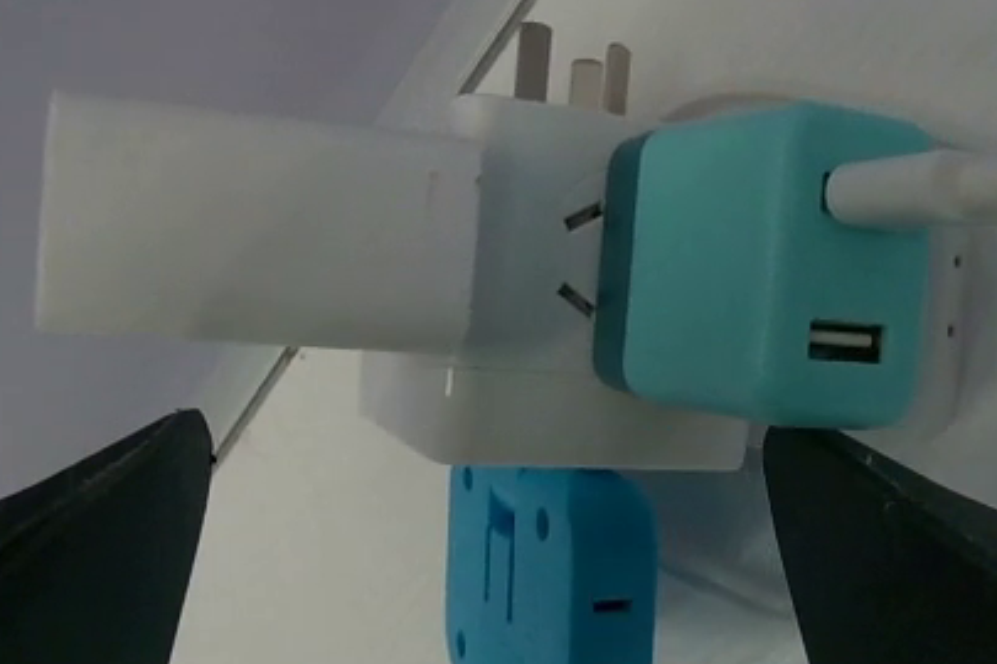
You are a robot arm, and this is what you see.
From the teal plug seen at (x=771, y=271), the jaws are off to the left as seen in the photo.
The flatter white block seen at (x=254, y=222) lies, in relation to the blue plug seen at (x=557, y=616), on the left side of it in the image.
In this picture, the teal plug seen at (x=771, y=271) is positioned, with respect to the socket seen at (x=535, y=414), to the right.
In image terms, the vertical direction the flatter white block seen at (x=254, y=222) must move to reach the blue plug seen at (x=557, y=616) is down.
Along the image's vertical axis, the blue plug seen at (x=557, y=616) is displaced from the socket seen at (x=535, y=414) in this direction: down.
